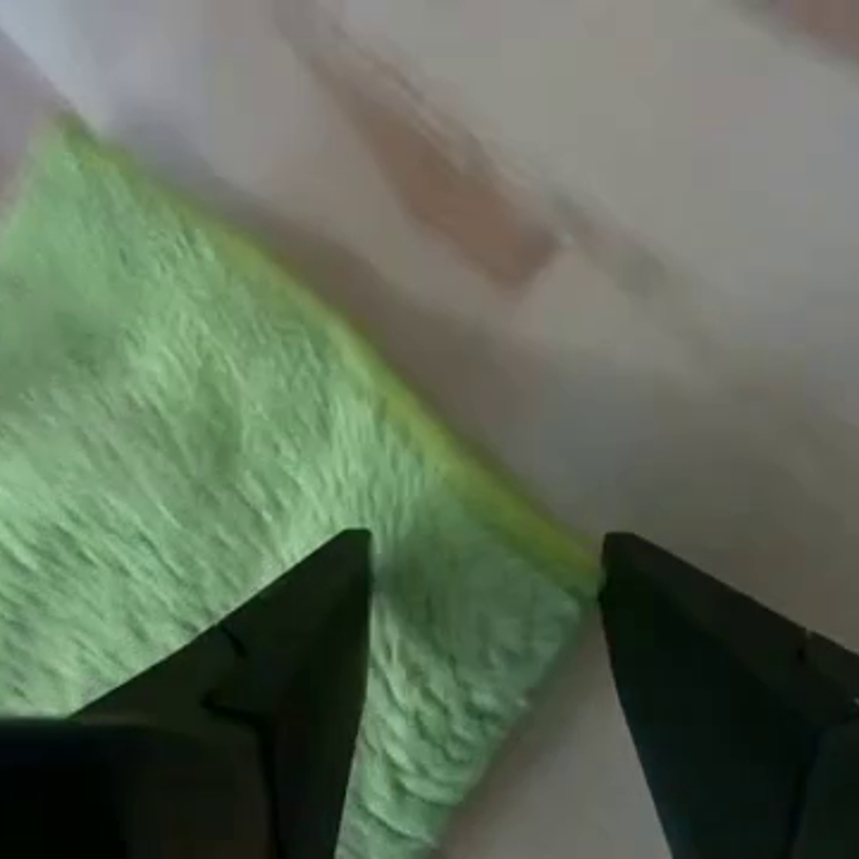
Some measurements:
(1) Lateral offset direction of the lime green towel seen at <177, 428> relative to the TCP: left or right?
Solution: Left
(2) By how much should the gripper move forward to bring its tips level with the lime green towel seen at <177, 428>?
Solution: 2.4 centimetres
